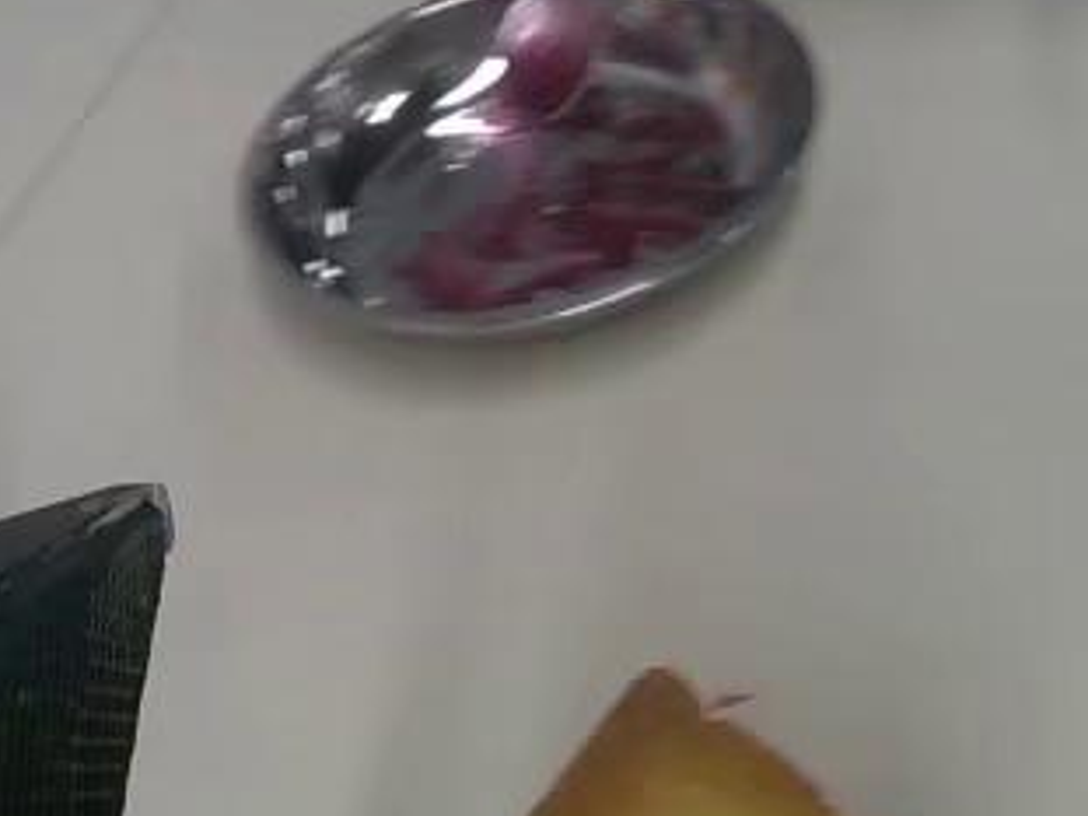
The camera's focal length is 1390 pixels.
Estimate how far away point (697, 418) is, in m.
0.288
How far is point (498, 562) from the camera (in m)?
0.273
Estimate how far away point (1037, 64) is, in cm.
34.1
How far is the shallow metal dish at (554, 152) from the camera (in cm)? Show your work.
True size ≈ 13.3 cm
Opposite edges: (251, 181), (809, 129)
Size in the image = sqrt((809 - 251)^2 + (181 - 129)^2) = 560 px
Distance from the camera = focal length * true size / size in the image = 1390 * 13.3 / 560 = 33.0 cm
